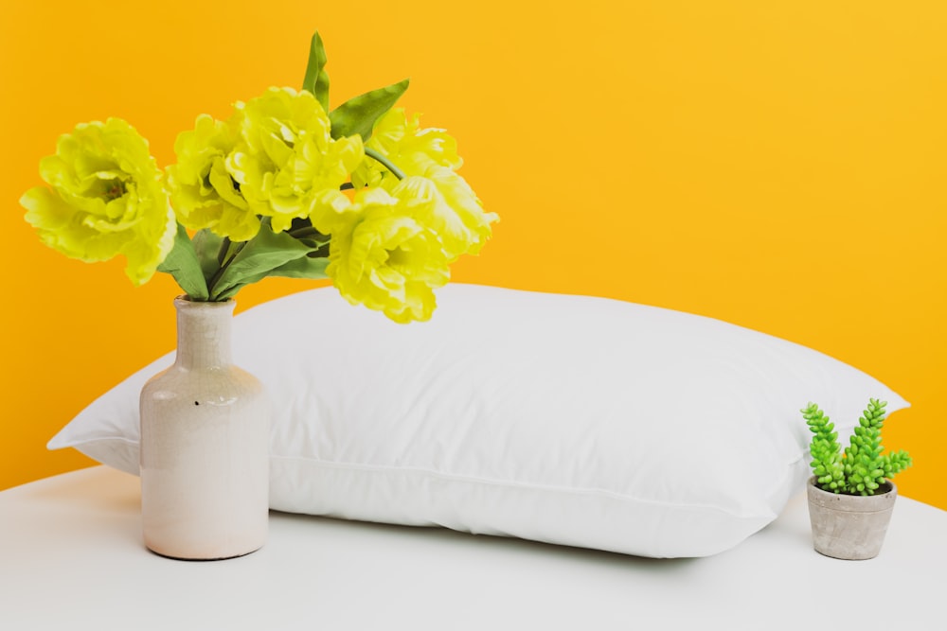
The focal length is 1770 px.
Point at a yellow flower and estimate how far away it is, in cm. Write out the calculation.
Location: (103, 200)
Edge pixels: (60, 137), (154, 270)
Apparent size = sqrt((154 - 60)^2 + (270 - 137)^2) = 163 px
Physical size: about 10.3 cm
Distance from the camera = focal length * physical size / apparent size = 1770 * 10.3 / 163 = 111.8 cm
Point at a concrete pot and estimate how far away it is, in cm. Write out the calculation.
Location: (849, 521)
Edge pixels: (812, 525), (890, 517)
Apparent size = sqrt((890 - 812)^2 + (525 - 517)^2) = 78 px
Physical size: about 5.9 cm
Distance from the camera = focal length * physical size / apparent size = 1770 * 5.9 / 78 = 133.9 cm
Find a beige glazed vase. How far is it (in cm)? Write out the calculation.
Location: (205, 446)
Edge pixels: (203, 304), (205, 559)
Apparent size = sqrt((205 - 203)^2 + (559 - 304)^2) = 255 px
Physical size: about 18.2 cm
Distance from the camera = focal length * physical size / apparent size = 1770 * 18.2 / 255 = 126.3 cm
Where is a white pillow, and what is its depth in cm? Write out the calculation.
Location: (527, 416)
Edge pixels: (69, 423), (904, 403)
Apparent size = sqrt((904 - 69)^2 + (423 - 403)^2) = 835 px
Physical size: about 63.7 cm
Distance from the camera = focal length * physical size / apparent size = 1770 * 63.7 / 835 = 135.0 cm
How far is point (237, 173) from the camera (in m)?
1.121
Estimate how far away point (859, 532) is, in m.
1.333
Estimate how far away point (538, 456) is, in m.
1.304
